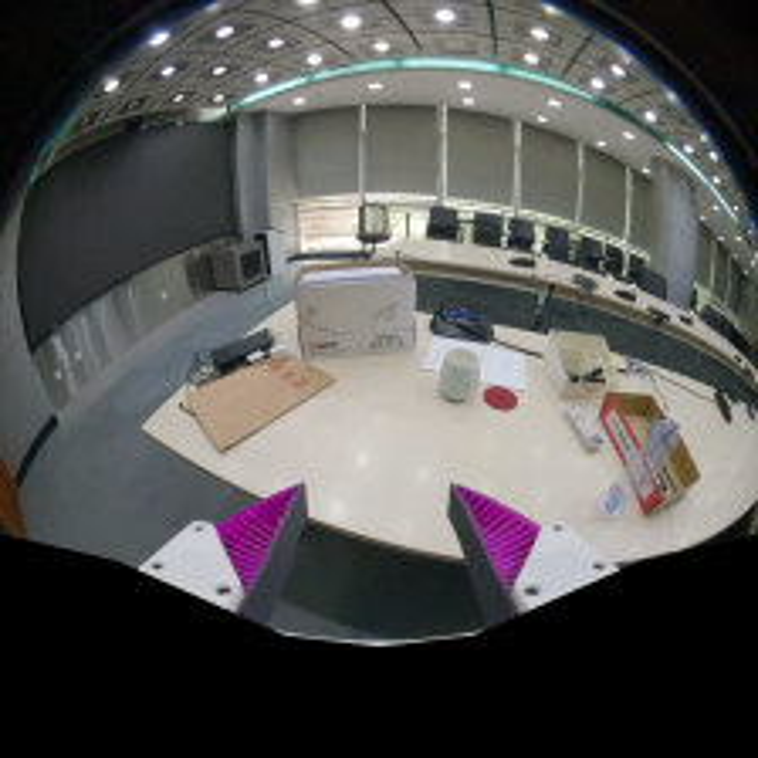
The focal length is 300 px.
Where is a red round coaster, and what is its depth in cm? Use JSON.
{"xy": [499, 397], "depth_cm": 69.3}
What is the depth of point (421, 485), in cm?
49.5
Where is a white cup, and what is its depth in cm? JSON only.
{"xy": [458, 377], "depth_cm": 63.5}
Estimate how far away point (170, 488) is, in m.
1.230
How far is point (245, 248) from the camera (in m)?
3.525
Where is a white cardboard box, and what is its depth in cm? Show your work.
Location: (343, 309)
Opposite edges: (300, 313), (414, 304)
Size in the image = sqrt((414 - 300)^2 + (313 - 304)^2) = 114 px
Actual size: about 30.2 cm
Distance from the camera = focal length * actual size / size in the image = 300 * 30.2 / 114 = 79.5 cm
